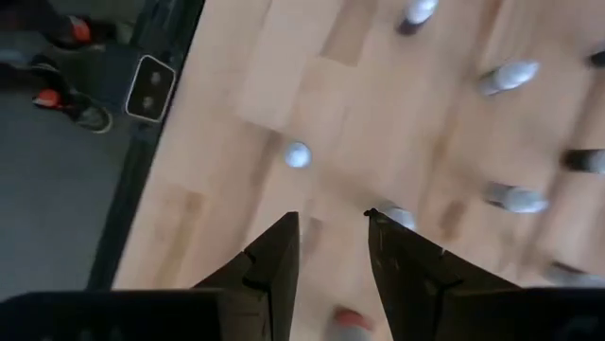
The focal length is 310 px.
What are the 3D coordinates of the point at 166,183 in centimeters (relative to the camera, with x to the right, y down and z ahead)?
(-11.7, 1.0, 25.4)

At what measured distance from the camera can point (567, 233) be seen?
0.250 meters

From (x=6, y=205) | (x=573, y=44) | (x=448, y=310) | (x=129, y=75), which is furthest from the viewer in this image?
(x=6, y=205)

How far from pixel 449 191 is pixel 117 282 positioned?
0.289 meters

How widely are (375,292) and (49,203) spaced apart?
1.007 feet

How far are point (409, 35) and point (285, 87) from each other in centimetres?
10.9

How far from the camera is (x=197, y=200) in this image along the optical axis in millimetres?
254

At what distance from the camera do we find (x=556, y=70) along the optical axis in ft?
0.802

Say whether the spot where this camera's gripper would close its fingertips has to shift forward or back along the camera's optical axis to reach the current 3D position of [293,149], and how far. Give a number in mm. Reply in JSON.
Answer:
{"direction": "forward", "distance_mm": 112}

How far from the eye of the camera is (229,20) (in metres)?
0.248

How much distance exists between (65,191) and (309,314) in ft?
0.812

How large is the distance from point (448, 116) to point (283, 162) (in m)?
0.140

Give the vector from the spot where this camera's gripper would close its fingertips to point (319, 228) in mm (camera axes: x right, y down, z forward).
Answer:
(-1, 29, 145)

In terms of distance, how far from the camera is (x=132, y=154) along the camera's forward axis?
9.89 inches

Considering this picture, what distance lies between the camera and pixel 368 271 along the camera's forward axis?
254 mm

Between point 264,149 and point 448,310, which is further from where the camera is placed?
point 264,149

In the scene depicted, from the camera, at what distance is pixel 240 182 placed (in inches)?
9.97

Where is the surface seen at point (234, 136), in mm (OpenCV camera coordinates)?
(-60, -28, 252)

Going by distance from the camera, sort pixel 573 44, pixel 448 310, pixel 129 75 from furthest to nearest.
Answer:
pixel 573 44, pixel 129 75, pixel 448 310

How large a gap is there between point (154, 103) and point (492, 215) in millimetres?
281

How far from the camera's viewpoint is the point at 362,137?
250mm

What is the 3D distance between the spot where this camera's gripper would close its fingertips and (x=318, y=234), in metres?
0.149

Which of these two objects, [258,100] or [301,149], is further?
[258,100]

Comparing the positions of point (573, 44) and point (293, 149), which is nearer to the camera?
point (293, 149)

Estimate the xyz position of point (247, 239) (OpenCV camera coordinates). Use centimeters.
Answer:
(-5.0, 5.6, 25.5)

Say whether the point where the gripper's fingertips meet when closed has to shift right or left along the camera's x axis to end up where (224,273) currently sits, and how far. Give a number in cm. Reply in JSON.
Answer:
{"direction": "left", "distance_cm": 2.8}

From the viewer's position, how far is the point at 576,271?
9.90 inches
